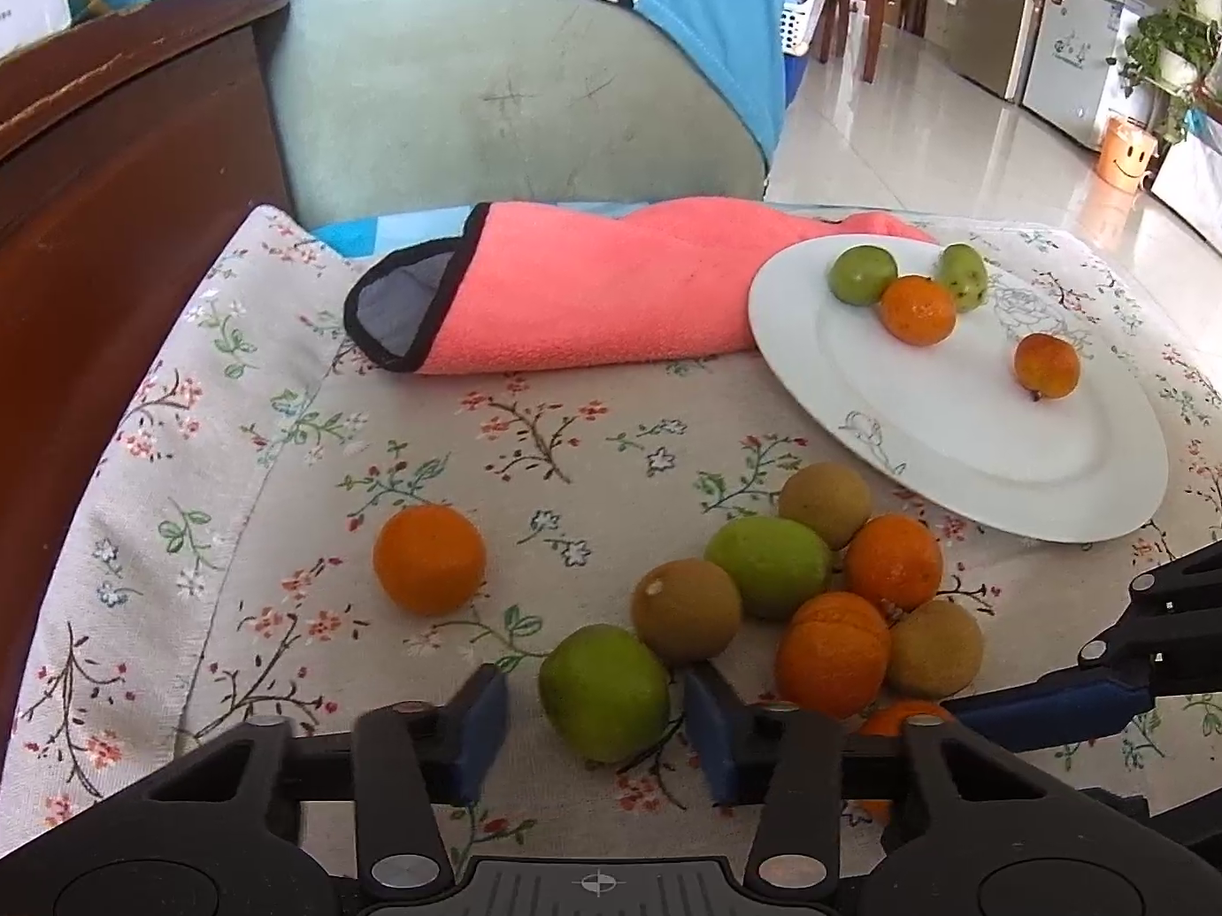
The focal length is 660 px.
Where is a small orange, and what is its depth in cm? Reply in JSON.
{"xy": [430, 557], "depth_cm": 17.6}
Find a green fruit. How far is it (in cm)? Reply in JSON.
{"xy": [602, 684], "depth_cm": 14.6}
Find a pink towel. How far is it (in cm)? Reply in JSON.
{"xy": [538, 285], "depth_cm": 24.8}
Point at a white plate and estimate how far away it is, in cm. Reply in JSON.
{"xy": [1074, 469], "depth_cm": 21.9}
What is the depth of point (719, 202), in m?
0.314
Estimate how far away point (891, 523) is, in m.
0.177
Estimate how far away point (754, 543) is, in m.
0.176
